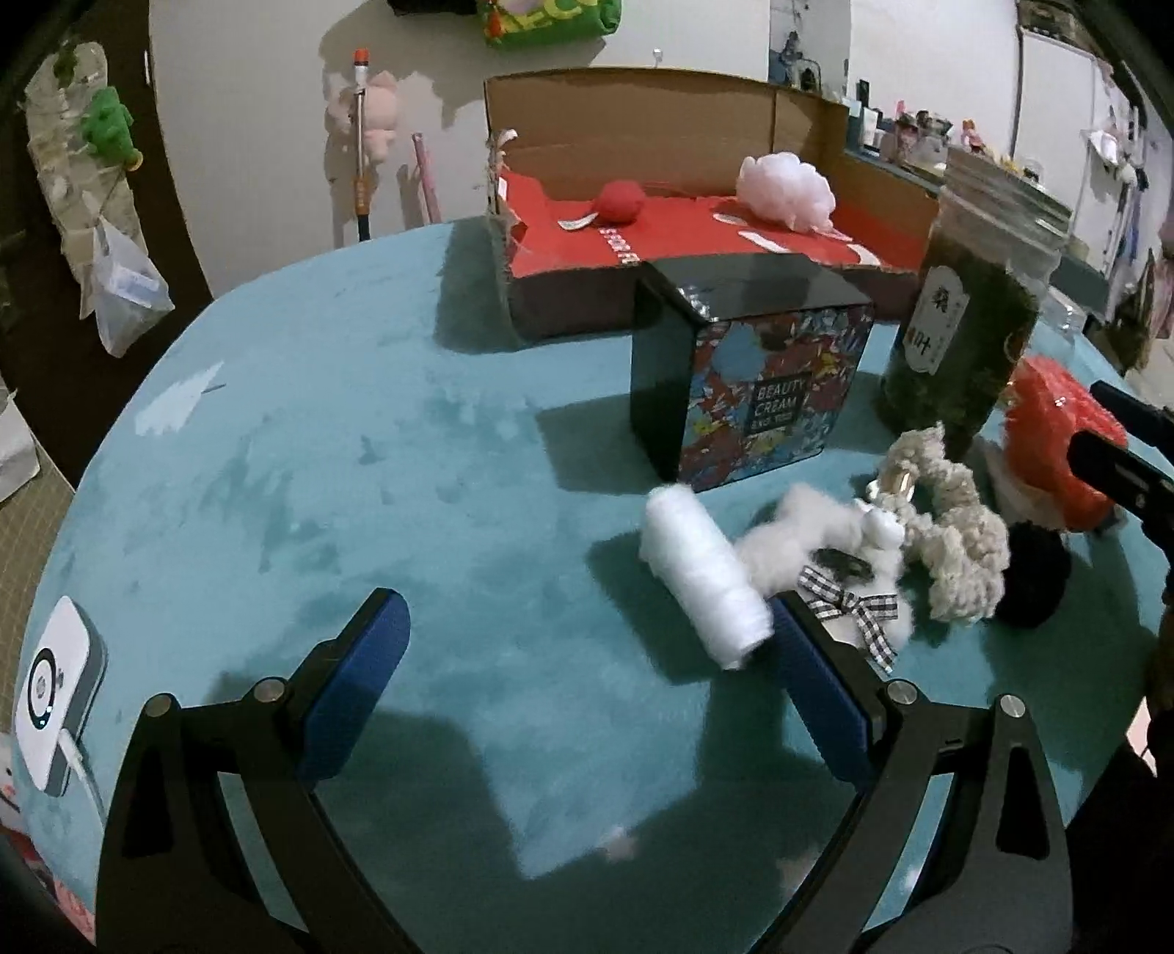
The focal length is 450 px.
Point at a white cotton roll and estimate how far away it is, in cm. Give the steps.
Pixel: (687, 551)
Opposite edges: (673, 594), (734, 552)
Apparent size = sqrt((734 - 673)^2 + (594 - 552)^2) = 74 px
Real size ≈ 1.8 cm
Distance = focal length * real size / apparent size = 450 * 1.8 / 74 = 10.9 cm
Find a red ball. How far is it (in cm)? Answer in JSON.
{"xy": [621, 200], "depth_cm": 31.0}
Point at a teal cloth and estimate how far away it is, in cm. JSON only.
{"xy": [376, 439], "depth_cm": 17.3}
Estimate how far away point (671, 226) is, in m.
0.323
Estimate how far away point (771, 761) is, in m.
0.090
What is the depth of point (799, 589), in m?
0.104
